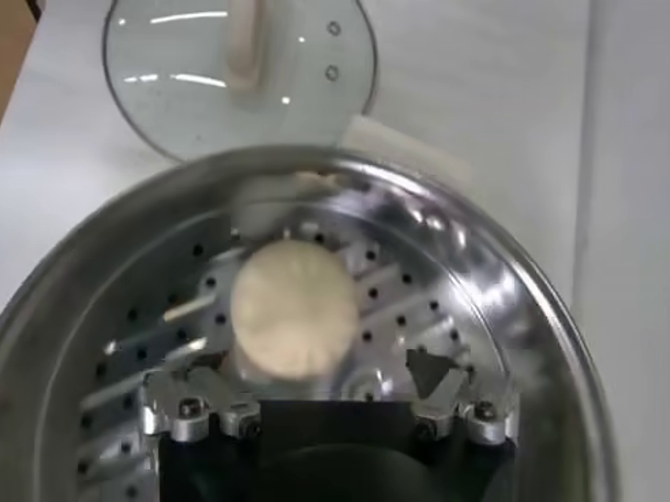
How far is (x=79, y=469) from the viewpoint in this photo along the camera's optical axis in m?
0.239

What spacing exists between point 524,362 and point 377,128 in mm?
297

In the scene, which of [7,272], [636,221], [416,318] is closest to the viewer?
[416,318]

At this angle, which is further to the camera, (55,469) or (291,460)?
(55,469)

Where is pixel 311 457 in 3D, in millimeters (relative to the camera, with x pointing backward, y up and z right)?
(-135, -63, -7)

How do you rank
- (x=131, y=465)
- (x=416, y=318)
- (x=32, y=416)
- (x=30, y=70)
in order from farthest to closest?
(x=30, y=70), (x=416, y=318), (x=131, y=465), (x=32, y=416)

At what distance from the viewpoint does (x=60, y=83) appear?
1.401 ft

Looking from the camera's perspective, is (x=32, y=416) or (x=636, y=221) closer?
(x=32, y=416)

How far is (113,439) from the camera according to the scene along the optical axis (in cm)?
24.6

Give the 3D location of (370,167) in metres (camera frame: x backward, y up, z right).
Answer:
(-0.235, 0.044, 0.018)

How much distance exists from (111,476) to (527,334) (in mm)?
243

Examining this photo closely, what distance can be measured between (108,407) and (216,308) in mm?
83

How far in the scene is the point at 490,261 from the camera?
239mm

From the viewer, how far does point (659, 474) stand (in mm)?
442

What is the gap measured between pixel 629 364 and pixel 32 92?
65.0 cm

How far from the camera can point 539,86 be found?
526 mm

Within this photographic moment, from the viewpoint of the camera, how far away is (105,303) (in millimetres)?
256

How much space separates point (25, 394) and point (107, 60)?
359 millimetres

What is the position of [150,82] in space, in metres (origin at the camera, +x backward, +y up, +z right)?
(-0.440, 0.171, -0.188)

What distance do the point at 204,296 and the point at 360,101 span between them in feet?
0.967

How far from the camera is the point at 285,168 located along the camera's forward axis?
0.770ft

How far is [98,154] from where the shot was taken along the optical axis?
41.9 cm

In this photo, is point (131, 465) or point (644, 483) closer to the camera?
point (131, 465)
